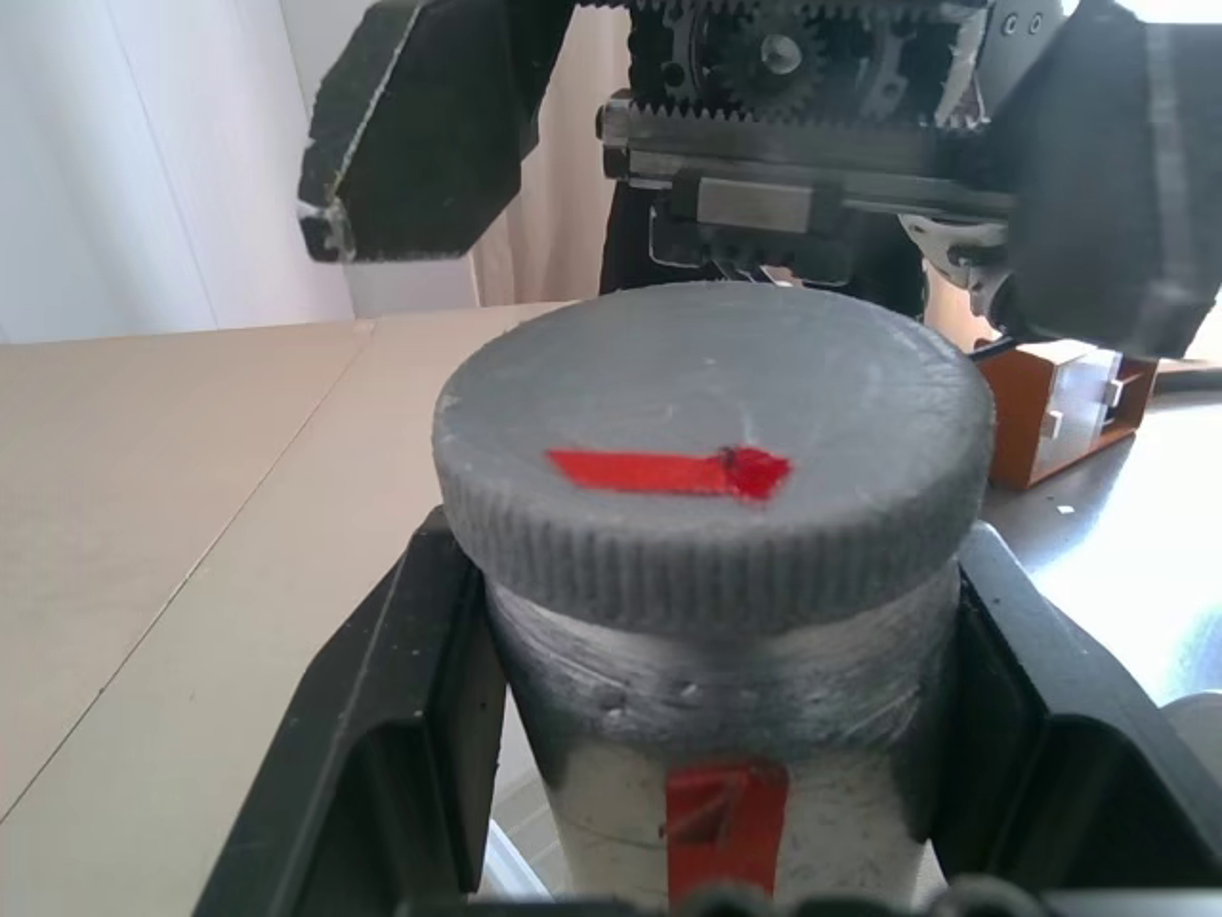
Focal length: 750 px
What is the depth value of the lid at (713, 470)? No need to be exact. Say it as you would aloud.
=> six centimetres
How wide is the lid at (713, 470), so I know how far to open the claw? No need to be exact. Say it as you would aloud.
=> four centimetres
